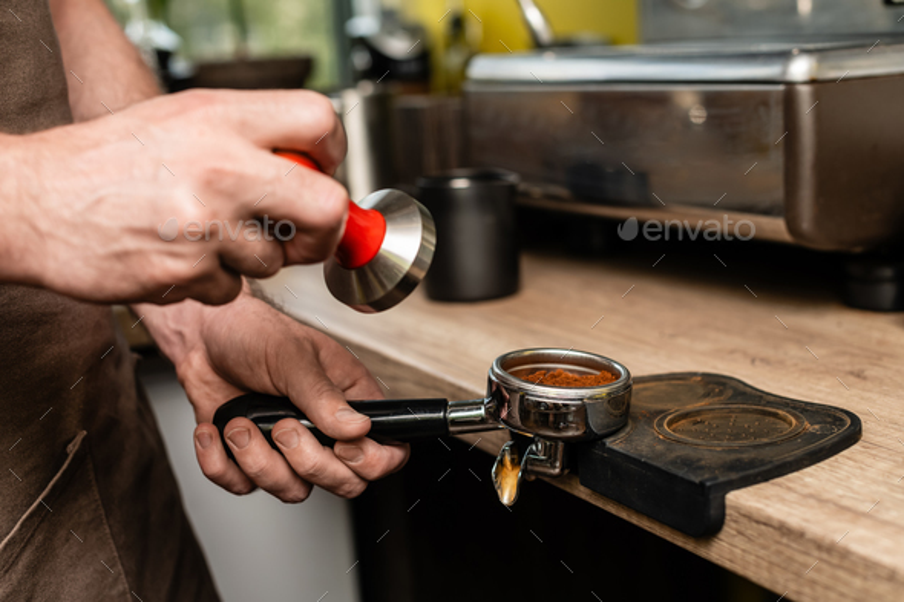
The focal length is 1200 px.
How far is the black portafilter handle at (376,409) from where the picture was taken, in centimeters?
About 60.4 cm from the camera.
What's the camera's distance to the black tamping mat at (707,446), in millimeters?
Depth: 544 mm.
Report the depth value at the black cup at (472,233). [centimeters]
I'd say 83.4 cm.
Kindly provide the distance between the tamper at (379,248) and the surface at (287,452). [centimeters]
Estimated: 12.7 cm.
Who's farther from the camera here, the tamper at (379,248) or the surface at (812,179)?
My answer is the surface at (812,179).
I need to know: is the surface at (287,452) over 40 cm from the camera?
yep
